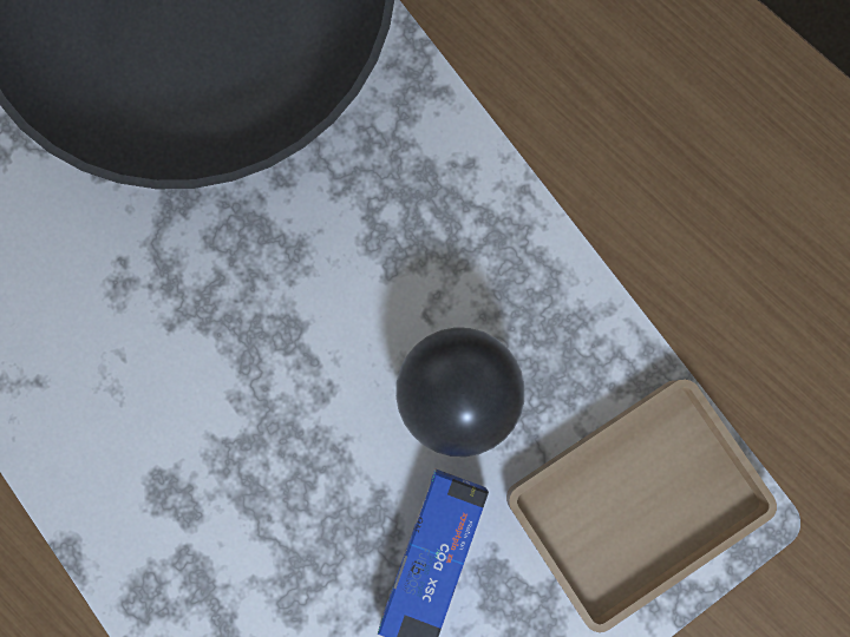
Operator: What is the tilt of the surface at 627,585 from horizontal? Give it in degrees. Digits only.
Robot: 0
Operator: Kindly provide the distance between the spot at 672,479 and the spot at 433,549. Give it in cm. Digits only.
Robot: 9
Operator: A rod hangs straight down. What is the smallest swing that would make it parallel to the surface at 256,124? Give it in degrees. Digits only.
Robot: 56
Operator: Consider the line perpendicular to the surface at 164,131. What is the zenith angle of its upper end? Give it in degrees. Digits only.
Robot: 33
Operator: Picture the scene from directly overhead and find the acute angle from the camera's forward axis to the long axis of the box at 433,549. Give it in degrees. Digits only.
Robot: 24
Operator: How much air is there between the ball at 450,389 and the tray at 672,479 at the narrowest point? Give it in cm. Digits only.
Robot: 2
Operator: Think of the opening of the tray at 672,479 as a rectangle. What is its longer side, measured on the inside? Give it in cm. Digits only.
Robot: 7
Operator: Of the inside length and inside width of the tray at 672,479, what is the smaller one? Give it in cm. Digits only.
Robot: 5
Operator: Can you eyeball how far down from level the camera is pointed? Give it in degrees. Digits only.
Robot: 84
